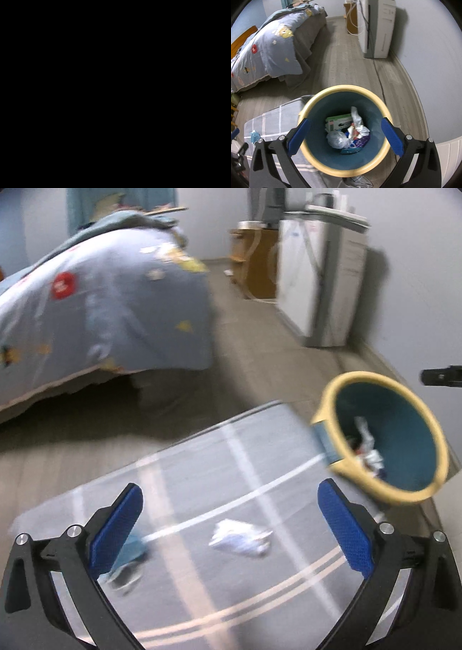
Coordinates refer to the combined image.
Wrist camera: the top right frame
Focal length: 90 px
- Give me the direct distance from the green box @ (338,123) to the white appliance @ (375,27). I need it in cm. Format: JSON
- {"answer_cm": 67}
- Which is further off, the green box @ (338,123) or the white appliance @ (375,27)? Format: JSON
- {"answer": "white appliance"}
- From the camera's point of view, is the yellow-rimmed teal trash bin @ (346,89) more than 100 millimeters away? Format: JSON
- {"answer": true}
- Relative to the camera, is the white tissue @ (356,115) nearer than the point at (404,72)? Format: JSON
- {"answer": true}
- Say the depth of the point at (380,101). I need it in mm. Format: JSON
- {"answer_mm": 236}
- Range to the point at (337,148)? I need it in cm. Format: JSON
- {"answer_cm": 33}
